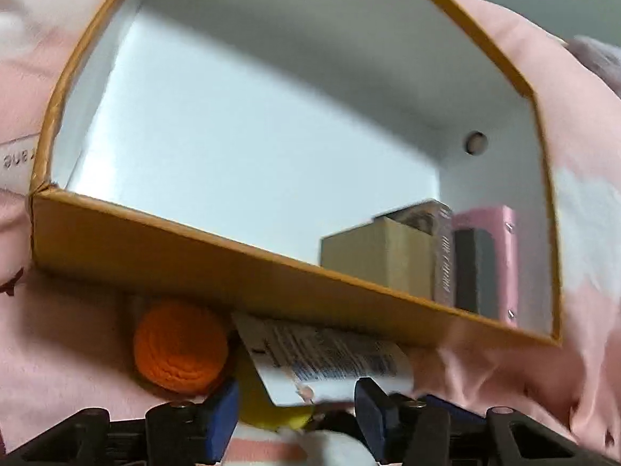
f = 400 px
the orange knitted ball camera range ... 6 in
